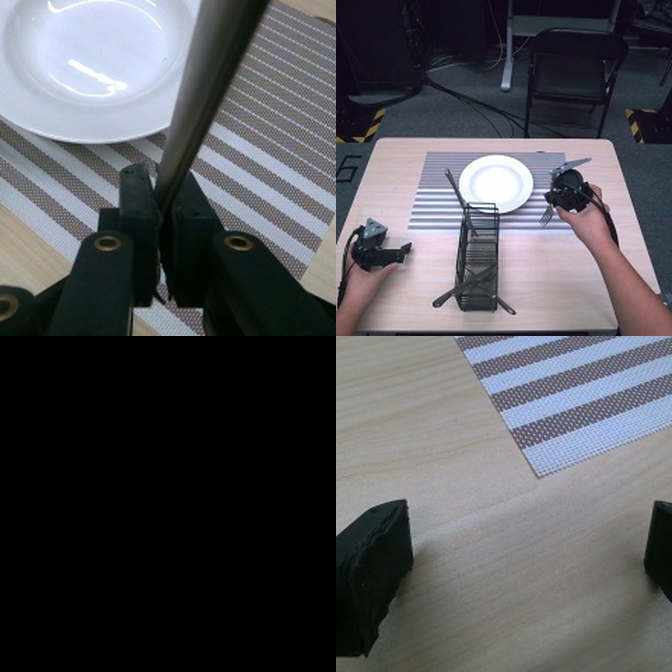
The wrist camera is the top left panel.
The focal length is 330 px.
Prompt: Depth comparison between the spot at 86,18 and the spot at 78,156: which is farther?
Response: The spot at 86,18.

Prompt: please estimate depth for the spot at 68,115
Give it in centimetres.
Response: 22.6 cm.

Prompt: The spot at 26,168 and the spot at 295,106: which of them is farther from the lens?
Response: The spot at 295,106.

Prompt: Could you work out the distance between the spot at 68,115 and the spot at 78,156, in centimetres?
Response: 3.4 cm.

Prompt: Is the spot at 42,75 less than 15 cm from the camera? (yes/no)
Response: No.

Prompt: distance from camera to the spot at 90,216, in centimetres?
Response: 22.9 cm.

